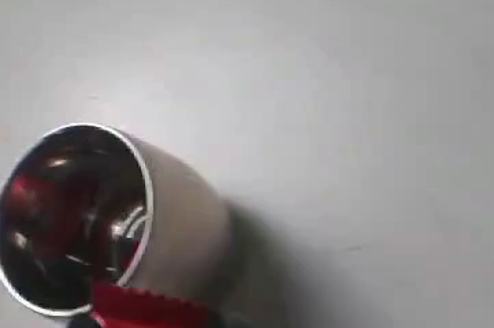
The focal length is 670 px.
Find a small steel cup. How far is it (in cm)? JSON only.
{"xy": [96, 207], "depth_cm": 27.0}
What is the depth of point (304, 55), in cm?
28.9
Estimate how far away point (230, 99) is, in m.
0.30
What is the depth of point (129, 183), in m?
0.27
